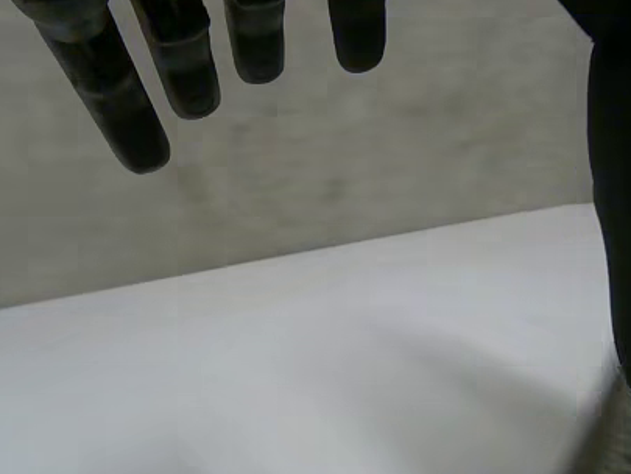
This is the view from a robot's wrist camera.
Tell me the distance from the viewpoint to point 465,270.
65.8 centimetres
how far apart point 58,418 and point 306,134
42.6 centimetres
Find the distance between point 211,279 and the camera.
68.1 centimetres
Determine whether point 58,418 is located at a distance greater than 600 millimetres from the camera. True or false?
false
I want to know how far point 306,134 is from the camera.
73.6 centimetres
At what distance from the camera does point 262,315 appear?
57.9 centimetres
